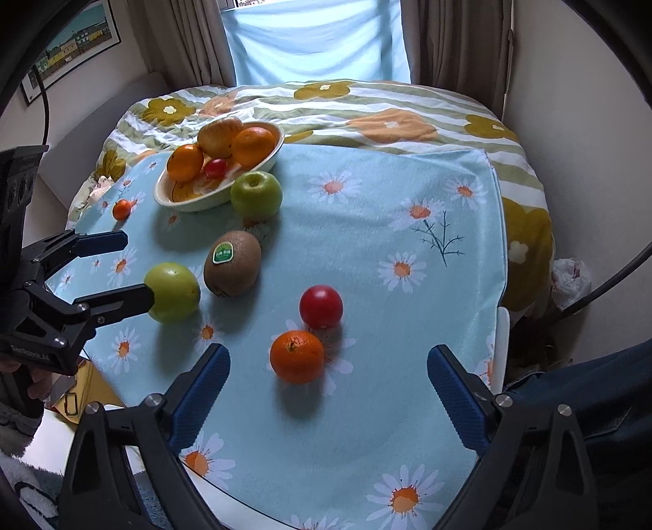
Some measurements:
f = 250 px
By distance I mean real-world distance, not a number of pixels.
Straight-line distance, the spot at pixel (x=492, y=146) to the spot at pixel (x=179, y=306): 32.1 inches.
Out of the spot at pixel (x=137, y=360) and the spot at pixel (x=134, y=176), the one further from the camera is the spot at pixel (x=134, y=176).
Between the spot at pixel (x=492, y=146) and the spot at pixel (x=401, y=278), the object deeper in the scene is the spot at pixel (x=492, y=146).
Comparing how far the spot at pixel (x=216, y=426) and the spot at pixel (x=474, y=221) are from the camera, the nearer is the spot at pixel (x=216, y=426).
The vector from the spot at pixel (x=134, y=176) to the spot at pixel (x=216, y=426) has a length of 21.1 inches.
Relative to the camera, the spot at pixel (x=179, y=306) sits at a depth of 6.9 inches.
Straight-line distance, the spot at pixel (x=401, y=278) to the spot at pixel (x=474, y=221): 4.3 inches.
